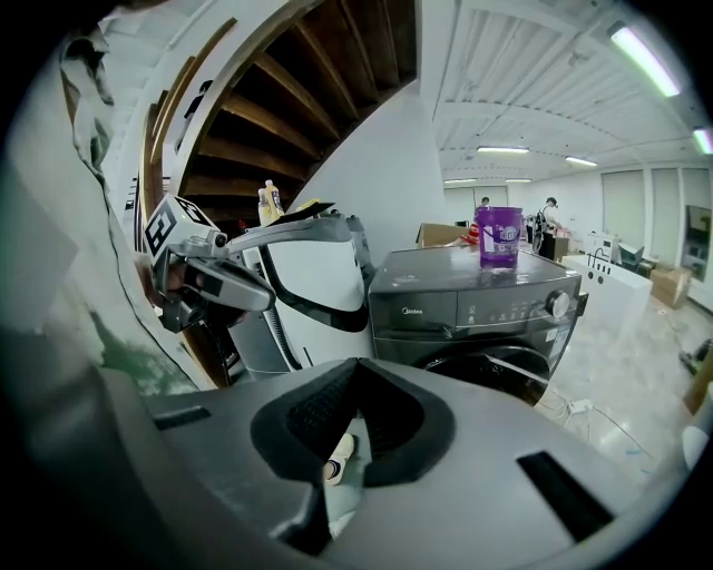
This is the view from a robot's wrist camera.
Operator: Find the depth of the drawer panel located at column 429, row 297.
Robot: 0.368 meters
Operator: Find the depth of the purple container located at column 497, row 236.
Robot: 0.450 meters
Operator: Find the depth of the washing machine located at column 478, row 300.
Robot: 0.331 meters
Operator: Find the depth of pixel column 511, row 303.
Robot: 0.309 meters
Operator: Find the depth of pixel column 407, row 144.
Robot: 1.495 meters
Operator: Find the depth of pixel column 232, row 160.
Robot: 0.829 meters
